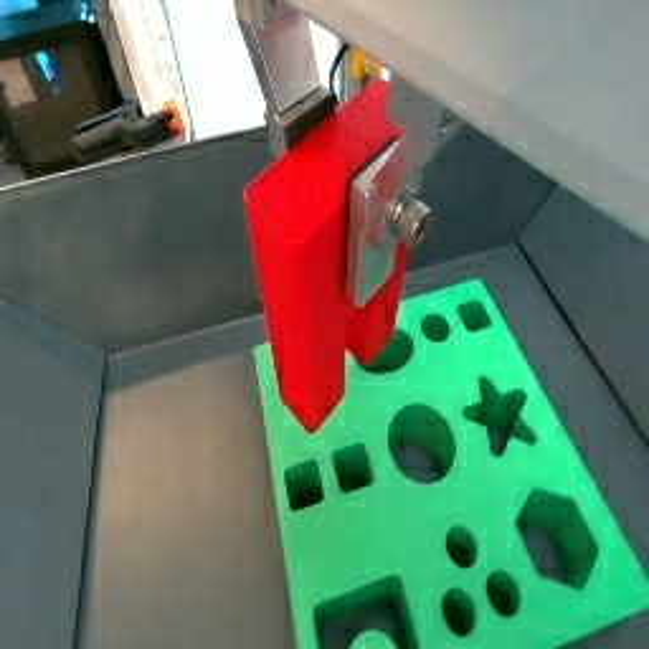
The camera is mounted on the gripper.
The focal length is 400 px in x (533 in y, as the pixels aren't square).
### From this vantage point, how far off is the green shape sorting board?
That's 0.289 metres.

